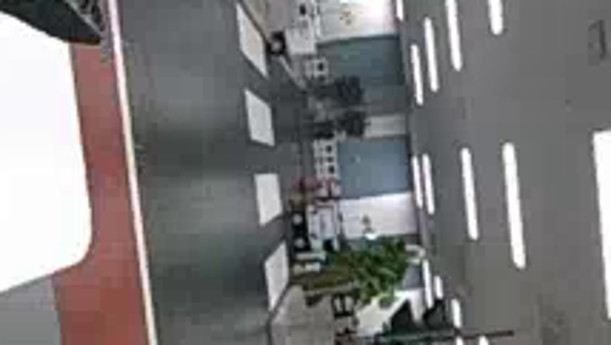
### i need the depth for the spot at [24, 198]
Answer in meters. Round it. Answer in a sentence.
Relative to the camera, the spot at [24, 198] sits at a depth of 0.46 m.

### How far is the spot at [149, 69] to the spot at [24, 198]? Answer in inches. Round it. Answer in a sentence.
The 3D distance between the spot at [149, 69] and the spot at [24, 198] comes to 128 in.

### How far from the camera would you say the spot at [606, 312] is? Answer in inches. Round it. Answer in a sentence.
From where the picture was taken, the spot at [606, 312] is about 162 in away.

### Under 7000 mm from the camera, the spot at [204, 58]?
yes

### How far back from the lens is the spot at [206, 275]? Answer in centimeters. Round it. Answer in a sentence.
The camera is separated from the spot at [206, 275] by 428 cm.

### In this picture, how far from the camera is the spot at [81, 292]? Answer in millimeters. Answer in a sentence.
The distance from the camera to the spot at [81, 292] is 2512 mm.

